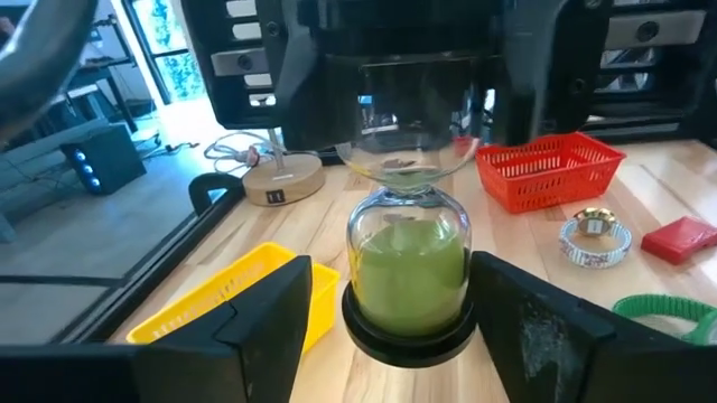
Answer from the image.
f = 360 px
Between the red block near (688, 235) and the yellow tray near (270, 255), which sits farther from the robot's fingertips? -> the red block
Judging by the photo, is the green sand timer more to the left or more to the right than the green watch? -> left
Which way does the green sand timer need to move relative to the camera to reach the red block near (688, 235), farther or closer? -> farther
Moving the red block near (688, 235) toward the green watch: up or down, as seen in the picture? -> down
